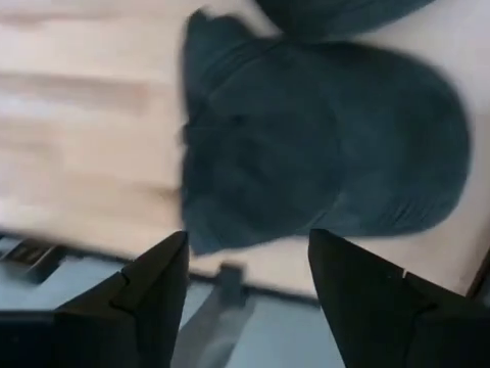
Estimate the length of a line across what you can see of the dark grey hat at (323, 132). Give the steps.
Real size ≈ 20.2 cm
Opposite edges: (184, 132), (468, 134)
Apparent size = sqrt((468 - 184)^2 + (134 - 132)^2) = 284 px
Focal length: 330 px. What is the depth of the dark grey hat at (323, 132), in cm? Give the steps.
Depth = focal length * real size / apparent size = 330 * 20.2 / 284 = 23.5 cm
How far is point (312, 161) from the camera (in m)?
0.232
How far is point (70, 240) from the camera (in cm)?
38.4
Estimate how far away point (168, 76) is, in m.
0.268
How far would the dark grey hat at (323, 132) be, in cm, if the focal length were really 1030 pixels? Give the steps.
Depth = focal length * real size / apparent size = 1030 * 20.2 / 284 = 73.3 cm
